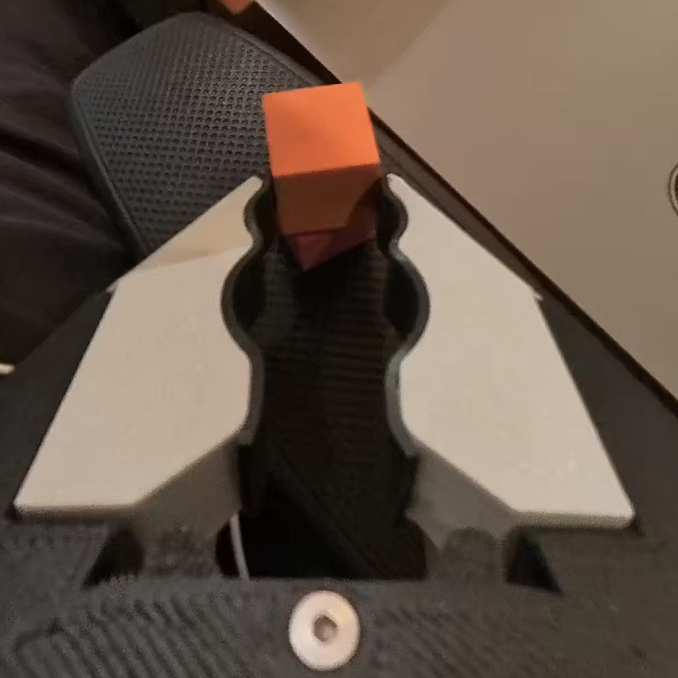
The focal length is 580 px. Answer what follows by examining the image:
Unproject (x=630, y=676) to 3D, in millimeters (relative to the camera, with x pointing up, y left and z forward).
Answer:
(-26, -24, 54)

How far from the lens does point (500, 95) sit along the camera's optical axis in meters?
0.19

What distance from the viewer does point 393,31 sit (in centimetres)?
19.9

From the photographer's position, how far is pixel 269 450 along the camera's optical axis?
0.17 meters

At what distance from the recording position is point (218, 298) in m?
0.09

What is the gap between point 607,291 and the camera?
173 millimetres

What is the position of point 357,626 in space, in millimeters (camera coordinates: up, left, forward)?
(-24, -2, 57)

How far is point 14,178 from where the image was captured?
22.7cm

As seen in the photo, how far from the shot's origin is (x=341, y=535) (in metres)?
0.16

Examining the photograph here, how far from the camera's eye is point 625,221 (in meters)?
0.18

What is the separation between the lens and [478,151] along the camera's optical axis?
18.6cm
